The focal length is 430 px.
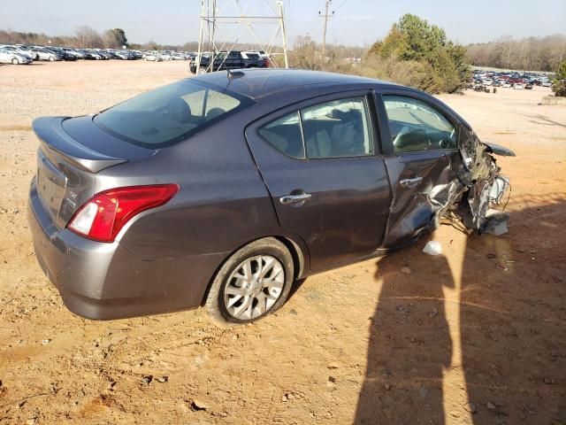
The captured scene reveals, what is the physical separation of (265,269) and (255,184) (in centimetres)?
63

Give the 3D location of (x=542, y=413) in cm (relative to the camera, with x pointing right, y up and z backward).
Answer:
(147, -113, -240)

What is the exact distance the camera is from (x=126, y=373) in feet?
8.27

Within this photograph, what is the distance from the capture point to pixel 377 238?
346 cm

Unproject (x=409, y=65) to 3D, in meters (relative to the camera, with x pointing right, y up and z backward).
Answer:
(9.46, 10.91, -31.70)

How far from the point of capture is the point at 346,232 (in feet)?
10.5

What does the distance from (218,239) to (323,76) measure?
173 cm

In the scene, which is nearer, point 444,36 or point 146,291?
point 146,291

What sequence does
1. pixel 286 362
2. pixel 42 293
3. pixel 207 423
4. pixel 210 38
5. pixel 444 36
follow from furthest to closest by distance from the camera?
pixel 444 36
pixel 210 38
pixel 42 293
pixel 286 362
pixel 207 423

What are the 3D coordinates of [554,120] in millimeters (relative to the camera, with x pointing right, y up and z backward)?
(10734, 3625, -16844)

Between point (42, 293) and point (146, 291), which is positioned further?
point (42, 293)

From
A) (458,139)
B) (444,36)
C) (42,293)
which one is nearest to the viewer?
(42,293)

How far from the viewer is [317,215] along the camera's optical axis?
9.64 ft

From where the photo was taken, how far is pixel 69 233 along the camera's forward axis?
2350 millimetres

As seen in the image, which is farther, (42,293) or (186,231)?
(42,293)

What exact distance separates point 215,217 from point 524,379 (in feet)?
7.07

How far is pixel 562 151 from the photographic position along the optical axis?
9.77 meters

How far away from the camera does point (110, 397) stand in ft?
7.65

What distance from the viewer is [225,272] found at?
8.78ft

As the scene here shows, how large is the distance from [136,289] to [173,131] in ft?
3.28

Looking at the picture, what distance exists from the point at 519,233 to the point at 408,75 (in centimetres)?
2849

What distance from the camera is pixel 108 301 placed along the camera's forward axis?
7.82 ft

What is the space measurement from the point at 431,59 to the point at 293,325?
130 ft
